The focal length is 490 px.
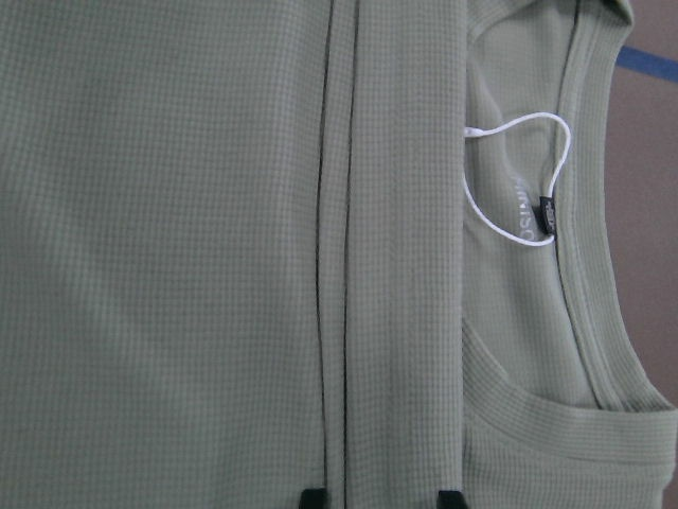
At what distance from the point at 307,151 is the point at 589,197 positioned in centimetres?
11.6

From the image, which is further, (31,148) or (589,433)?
(589,433)

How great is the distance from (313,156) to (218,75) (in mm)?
40

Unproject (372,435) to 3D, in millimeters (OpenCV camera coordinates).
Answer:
(10, 55, 148)

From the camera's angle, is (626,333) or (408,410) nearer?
(408,410)

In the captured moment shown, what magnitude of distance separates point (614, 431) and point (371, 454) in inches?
3.96

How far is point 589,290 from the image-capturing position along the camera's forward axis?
0.19m

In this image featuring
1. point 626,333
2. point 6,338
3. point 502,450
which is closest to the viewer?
point 6,338

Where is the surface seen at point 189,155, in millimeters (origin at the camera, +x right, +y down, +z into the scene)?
(-48, -31, 154)

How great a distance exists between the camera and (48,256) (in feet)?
0.46

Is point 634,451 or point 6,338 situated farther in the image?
point 634,451

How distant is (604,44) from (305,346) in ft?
0.58

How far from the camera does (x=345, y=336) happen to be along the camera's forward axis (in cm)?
15.5

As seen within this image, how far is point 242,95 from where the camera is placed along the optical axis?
157 millimetres

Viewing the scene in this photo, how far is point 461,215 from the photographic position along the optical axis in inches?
6.07

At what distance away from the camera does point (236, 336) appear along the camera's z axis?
0.491ft

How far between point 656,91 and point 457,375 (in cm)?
16.1

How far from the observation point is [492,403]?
0.17 meters

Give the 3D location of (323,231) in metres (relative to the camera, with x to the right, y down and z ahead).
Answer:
(-0.005, -0.007, 0.160)

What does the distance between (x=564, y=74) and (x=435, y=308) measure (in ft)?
0.38

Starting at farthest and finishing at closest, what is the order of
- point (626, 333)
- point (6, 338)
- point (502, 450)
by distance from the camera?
point (626, 333) → point (502, 450) → point (6, 338)

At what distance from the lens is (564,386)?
0.18 metres

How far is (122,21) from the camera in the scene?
0.503ft
